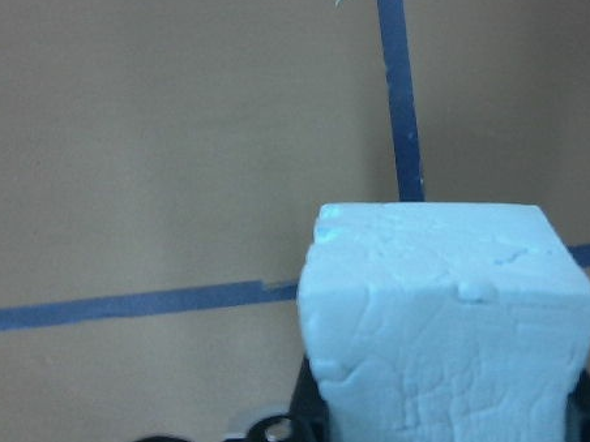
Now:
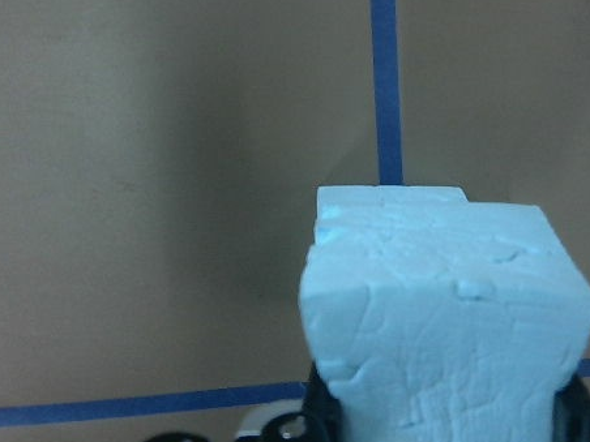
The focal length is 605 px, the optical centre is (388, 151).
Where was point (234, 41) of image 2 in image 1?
out of view
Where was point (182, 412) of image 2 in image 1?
out of view
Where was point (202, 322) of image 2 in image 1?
out of view
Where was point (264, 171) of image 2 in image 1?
out of view
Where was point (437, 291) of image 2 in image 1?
moved
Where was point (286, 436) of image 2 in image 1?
on the gripper
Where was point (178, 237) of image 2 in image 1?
out of view
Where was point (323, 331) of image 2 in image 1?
moved
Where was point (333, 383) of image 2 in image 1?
moved
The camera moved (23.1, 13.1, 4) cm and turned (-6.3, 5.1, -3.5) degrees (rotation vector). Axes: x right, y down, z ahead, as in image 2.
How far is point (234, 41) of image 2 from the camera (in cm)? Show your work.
In image 1: out of view, so can't triangulate
Estimated depth ≈ 24.0 cm
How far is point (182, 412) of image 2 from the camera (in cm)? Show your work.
In image 1: out of view, so can't triangulate
Estimated depth ≈ 27.8 cm
